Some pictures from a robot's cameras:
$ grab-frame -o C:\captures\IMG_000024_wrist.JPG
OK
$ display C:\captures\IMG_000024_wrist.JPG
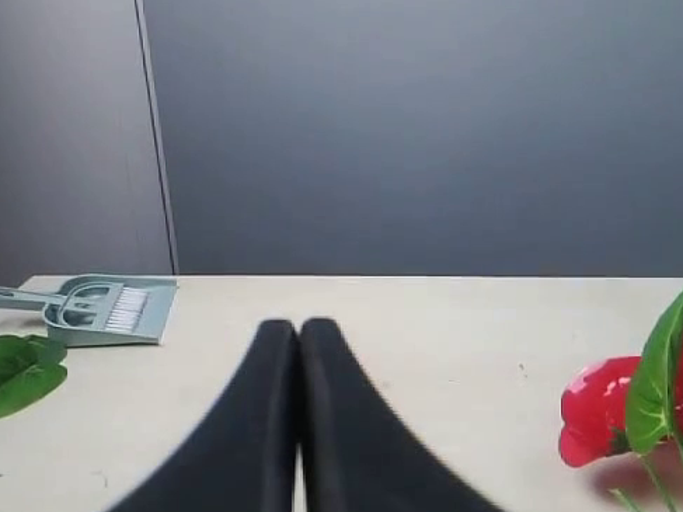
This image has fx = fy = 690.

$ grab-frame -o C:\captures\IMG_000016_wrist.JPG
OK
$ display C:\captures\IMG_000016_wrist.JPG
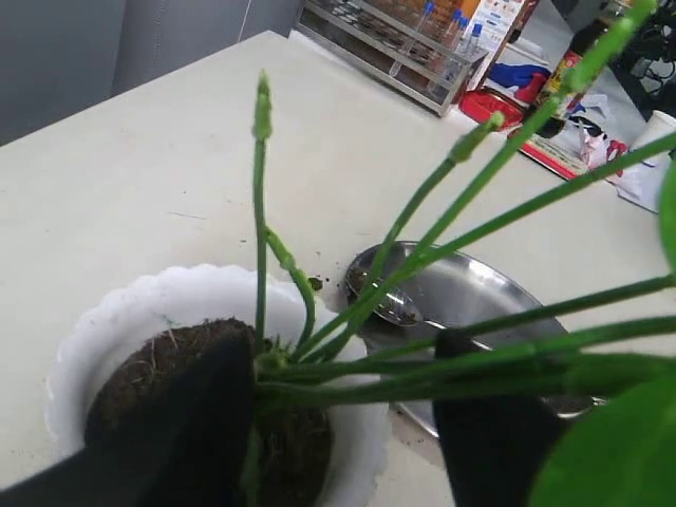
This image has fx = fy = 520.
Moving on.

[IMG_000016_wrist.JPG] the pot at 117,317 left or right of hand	Left.
